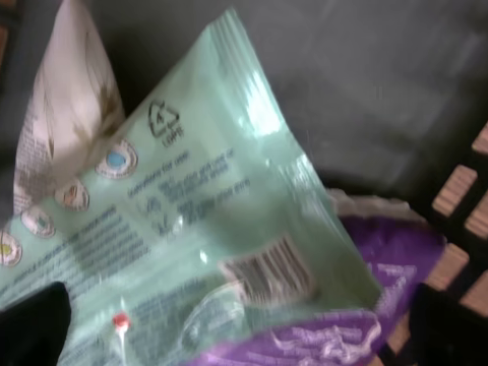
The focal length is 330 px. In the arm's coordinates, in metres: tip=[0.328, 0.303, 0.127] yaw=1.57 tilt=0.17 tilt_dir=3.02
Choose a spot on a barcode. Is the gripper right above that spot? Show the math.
Barcode: at (271, 275)
Spot straight below the gripper: (230, 299)
Error right in the picture ≈ 0.011 m
Error up in the picture ≈ 0.010 m
Picture right, in the arm's axes = (cos(yaw), sin(yaw)) = (cos(1.57), sin(1.57)) = (0.001, 1.000)
Picture up, in the arm's axes = (-sin(yaw), cos(yaw)) = (-1.000, 0.001)
Move = error right * picture right + error up * picture up = 0.011 * (0.001, 1.000) + 0.010 * (-1.000, 0.001) = (-0.010, 0.011) m
Goal = tip + move = (0.328, 0.303) + (-0.010, 0.011) = (0.318, 0.314) m
Distance to move = sqrt((-0.010)^2 + 0.011^2) = 0.015 m
Lined up (within 0.02 m)? 0.015 < 0.02, so yes
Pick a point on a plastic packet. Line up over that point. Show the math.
Plastic packet: at (190, 239)
Spot straight below the gripper: (230, 299)
Error right in the picture ≈ -0.011 m
Error up in the picture ≈ 0.017 m
Picture right, in the arm's axes = (cos(yaw), sin(yaw)) = (cos(1.57), sin(1.57)) = (0.001, 1.000)
Picture up, in the arm's axes = (-sin(yaw), cos(yaw)) = (-1.000, 0.001)
Move = error right * picture right + error up * picture up = -0.011 * (0.001, 1.000) + 0.017 * (-1.000, 0.001) = (-0.017, -0.011) m
Goal = tip + move = (0.328, 0.303) + (-0.017, -0.011) = (0.311, 0.292) m
Distance to move = sqrt((-0.017)^2 + (-0.011)^2) = 0.02025 m
Lined up before moving (within 0.02 m)? 0.02025 >= 0.02, so no
